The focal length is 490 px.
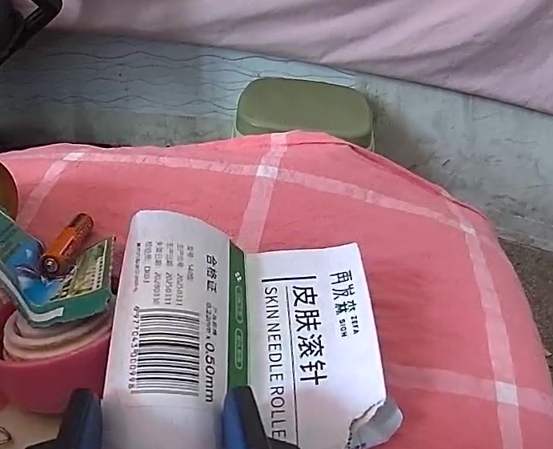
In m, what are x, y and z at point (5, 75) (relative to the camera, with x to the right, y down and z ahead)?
(-0.673, -0.408, 1.091)

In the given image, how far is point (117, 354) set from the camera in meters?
0.119

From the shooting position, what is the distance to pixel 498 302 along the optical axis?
19.5 centimetres

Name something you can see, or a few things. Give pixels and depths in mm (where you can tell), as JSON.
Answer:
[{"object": "green stool", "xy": [306, 110], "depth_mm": 831}, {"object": "pink lid", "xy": [46, 374], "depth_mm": 125}, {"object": "torn white paper box", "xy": [174, 334], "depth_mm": 125}, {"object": "battery", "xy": [66, 246]}]

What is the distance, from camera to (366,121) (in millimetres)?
816

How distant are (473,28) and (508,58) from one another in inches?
3.60

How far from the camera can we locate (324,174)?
243 mm

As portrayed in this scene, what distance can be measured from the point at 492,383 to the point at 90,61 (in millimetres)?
1103

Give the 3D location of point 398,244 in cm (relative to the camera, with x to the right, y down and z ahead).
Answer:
(5.4, 0.8, 21.3)

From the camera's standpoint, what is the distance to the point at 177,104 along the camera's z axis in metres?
1.078

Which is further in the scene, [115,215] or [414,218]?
[414,218]

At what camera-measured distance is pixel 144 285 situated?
5.23 inches

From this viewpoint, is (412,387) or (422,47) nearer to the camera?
(412,387)

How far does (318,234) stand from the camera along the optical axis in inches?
8.28

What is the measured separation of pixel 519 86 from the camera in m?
0.866

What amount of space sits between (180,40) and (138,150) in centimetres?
77.9

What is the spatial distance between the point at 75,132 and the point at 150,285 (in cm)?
116.4

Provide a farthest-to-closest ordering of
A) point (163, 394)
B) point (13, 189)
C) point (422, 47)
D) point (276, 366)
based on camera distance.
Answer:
point (422, 47), point (13, 189), point (276, 366), point (163, 394)
